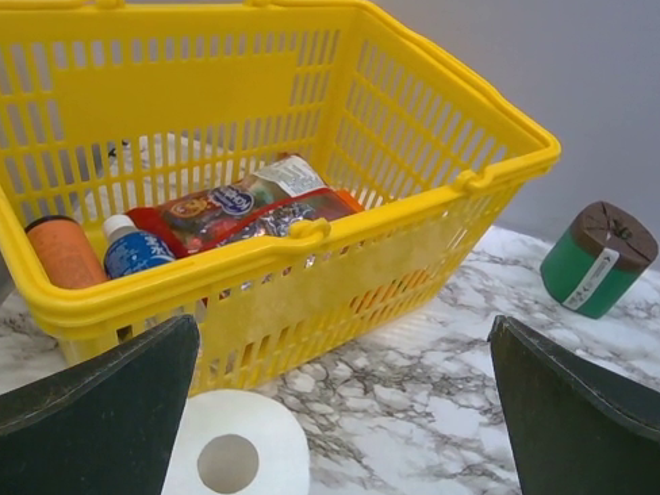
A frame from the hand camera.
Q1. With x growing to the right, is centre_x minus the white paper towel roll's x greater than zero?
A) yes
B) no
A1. A

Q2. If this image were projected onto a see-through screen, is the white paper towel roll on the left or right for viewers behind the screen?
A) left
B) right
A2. B

